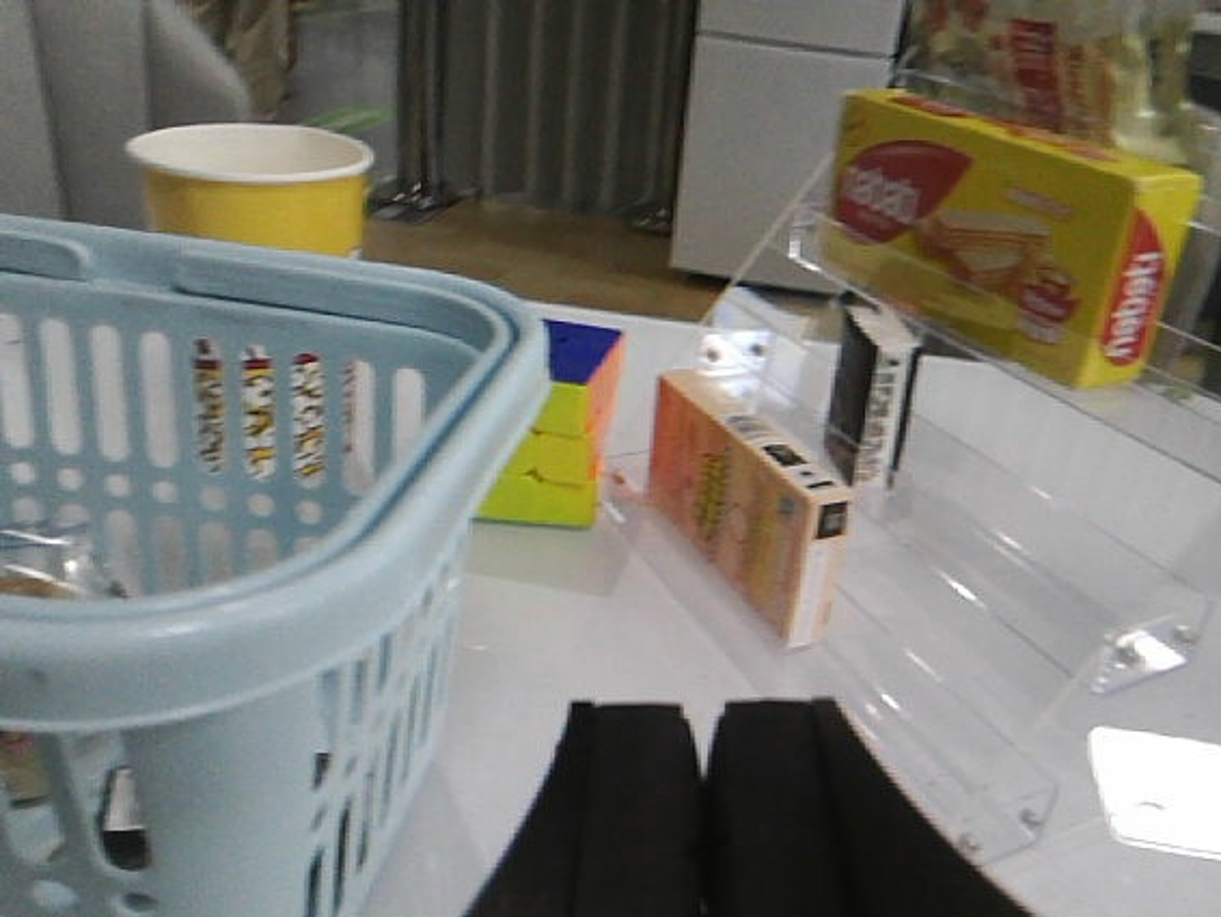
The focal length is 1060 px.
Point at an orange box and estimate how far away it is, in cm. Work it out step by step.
Location: (1032, 238)
Opposite edges: (970, 334), (1027, 129)
Apparent size = sqrt((1027 - 970)**2 + (334 - 129)**2) = 213 px
Physical size ~ 9.1 cm
Distance from the camera = focal length * physical size / apparent size = 1060 * 9.1 / 213 = 45.3 cm
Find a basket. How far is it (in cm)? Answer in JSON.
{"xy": [275, 432], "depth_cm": 40.0}
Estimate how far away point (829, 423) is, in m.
0.532
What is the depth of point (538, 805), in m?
0.092
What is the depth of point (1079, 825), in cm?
43.5
